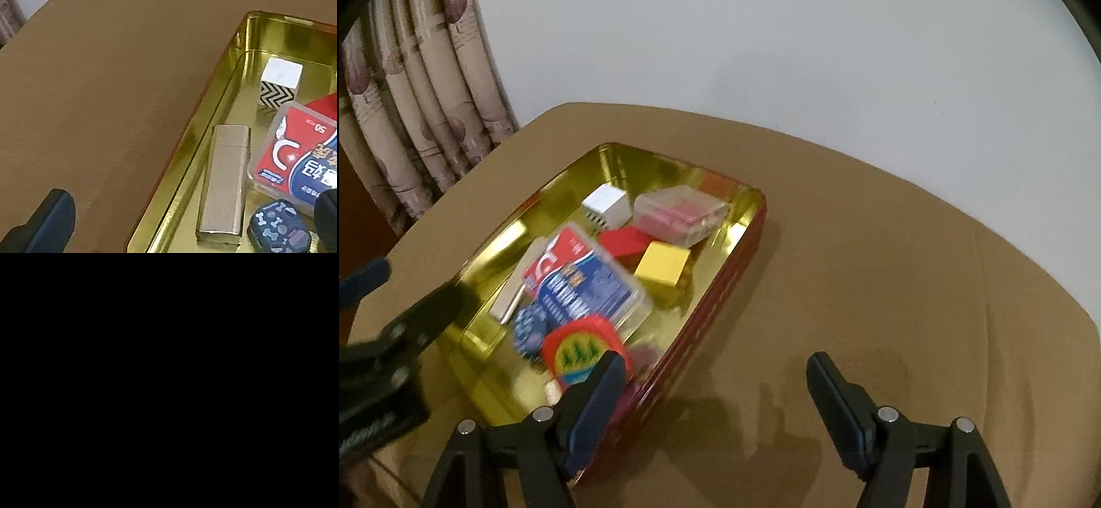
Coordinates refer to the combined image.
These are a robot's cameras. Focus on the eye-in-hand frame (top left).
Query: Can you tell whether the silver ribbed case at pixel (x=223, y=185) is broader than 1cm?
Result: yep
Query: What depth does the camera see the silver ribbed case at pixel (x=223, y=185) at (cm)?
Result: Roughly 20.5cm.
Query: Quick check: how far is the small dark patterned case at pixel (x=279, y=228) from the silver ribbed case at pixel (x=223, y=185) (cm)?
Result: That's roughly 4.7cm.
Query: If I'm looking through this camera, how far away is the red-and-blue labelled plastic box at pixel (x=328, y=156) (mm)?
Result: That's 188mm.
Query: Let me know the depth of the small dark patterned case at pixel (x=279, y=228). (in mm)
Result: Somewhere near 180mm.
